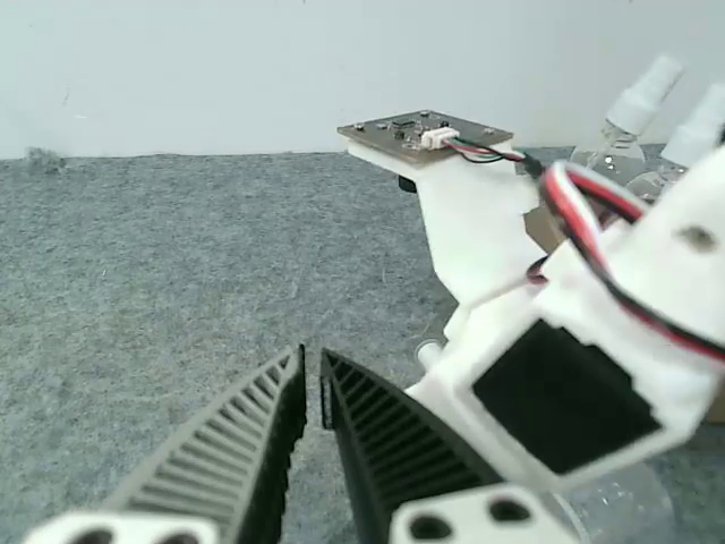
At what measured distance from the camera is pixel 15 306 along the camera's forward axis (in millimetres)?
385

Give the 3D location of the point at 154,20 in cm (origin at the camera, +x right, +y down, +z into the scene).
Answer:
(-20.6, -25.4, 50.9)

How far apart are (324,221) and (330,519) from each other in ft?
0.90

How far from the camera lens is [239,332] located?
366mm

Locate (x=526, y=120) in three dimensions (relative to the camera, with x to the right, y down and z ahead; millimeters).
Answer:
(192, -183, 600)

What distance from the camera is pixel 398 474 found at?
88 mm

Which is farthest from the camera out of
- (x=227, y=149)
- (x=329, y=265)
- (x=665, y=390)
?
(x=227, y=149)

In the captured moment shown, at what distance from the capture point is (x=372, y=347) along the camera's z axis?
0.36 metres

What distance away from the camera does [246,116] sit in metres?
0.57

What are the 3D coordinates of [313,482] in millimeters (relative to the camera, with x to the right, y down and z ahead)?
(-26, 109, 271)

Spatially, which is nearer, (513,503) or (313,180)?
(513,503)

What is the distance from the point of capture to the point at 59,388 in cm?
32.7

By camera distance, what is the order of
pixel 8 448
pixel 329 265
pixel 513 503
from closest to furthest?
pixel 513 503 < pixel 8 448 < pixel 329 265

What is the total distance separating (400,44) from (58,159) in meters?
0.41

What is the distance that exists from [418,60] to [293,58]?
0.13m

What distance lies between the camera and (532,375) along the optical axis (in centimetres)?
13.4

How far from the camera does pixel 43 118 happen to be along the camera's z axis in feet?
1.86

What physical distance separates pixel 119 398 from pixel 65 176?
30.7 centimetres

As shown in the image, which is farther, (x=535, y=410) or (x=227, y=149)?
(x=227, y=149)

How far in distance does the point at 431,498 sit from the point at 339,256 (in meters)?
0.36

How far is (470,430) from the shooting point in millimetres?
150

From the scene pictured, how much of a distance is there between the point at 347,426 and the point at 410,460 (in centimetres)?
1.7

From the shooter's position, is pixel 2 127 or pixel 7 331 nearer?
pixel 7 331
